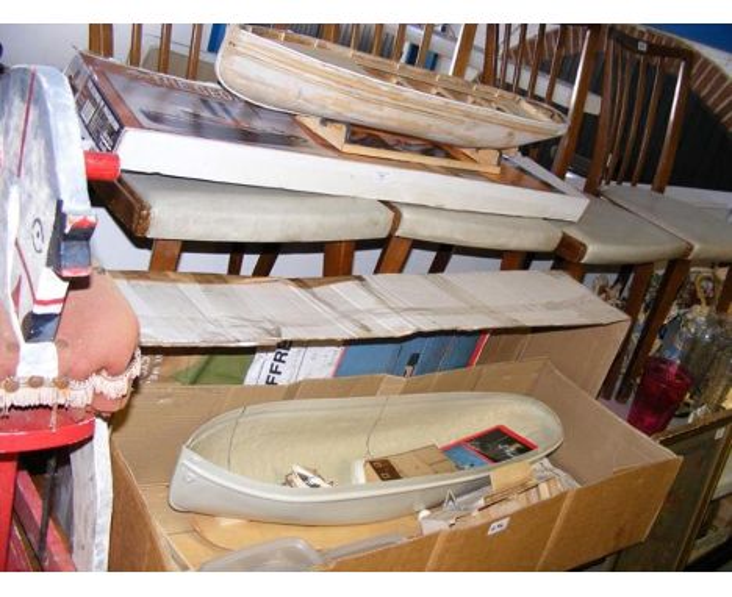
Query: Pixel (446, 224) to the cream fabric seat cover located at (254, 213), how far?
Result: 1.4 ft
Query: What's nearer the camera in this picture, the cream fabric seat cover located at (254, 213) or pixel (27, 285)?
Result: pixel (27, 285)
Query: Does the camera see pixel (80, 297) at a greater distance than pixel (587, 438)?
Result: no
